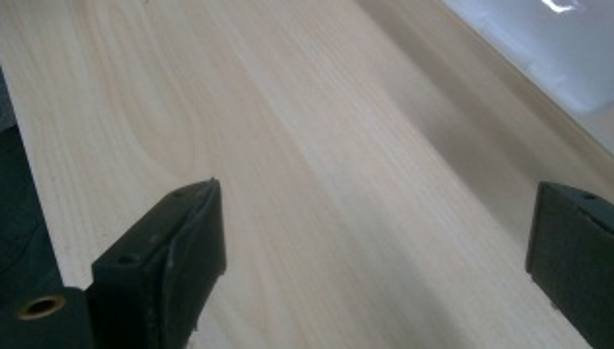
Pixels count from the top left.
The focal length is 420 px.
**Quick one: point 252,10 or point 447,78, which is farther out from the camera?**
point 252,10

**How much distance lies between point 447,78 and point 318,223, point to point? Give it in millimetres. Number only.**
89

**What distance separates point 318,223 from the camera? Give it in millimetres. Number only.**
168

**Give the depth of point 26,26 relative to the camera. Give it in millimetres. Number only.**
246

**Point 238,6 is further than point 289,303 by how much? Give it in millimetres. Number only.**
73

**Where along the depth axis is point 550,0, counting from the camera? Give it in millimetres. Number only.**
123

